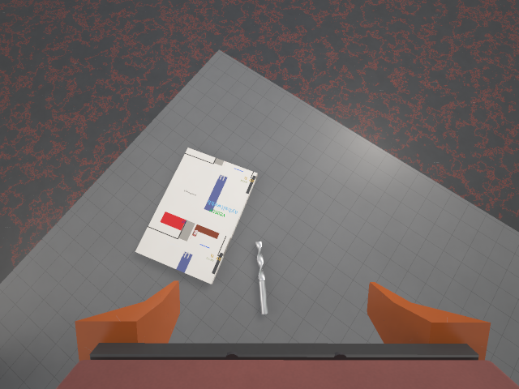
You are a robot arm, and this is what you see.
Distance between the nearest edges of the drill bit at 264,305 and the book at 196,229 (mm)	40 mm
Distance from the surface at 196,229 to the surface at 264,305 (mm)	161 mm
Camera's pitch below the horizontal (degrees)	74 deg
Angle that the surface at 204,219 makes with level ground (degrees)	0 deg
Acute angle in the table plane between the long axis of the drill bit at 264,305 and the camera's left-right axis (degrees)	85 deg
